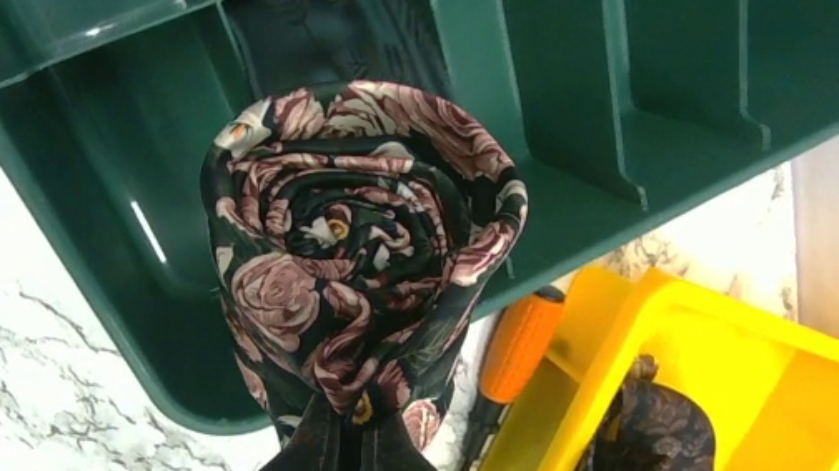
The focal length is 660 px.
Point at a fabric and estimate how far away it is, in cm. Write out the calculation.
Location: (367, 205)
Endpoints: (213, 255), (494, 269)
Size in pixels = √((494 - 213)² + (269 - 255)²) = 281 px
Actual size ≈ 5.7 cm
Distance from the camera = focal length · actual size / size in pixels = 660 · 5.7 / 281 = 13.4 cm
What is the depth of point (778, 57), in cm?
26.1
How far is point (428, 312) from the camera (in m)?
0.128
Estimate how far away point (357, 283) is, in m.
0.131
